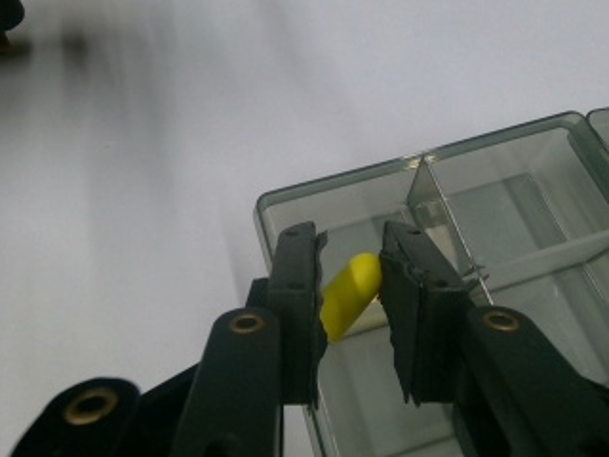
the small yellow plug located at 351,286 z distance from camera: 0.091 meters
the spot at pixel 50,35 distance from lens: 0.248 meters
nearest to cam (the spot at pixel 360,69|the spot at pixel 560,258): the spot at pixel 560,258
the spot at pixel 153,303 z distance from camera: 0.179 meters
the spot at pixel 417,56 depth: 0.226 meters
less depth (the spot at pixel 313,71 vs the spot at pixel 354,193): the spot at pixel 354,193
